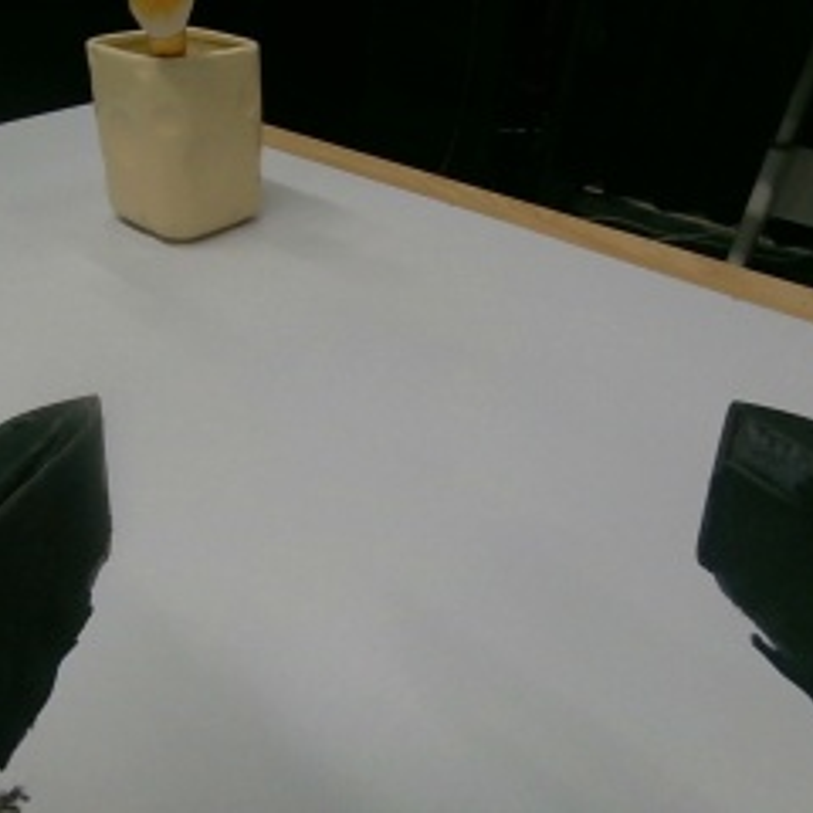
- width of the cup?
- Measured across, the cup comes to 97 mm.
- What is the distance between the camera and the cup?
- The distance between the lens and the cup is 420 mm.
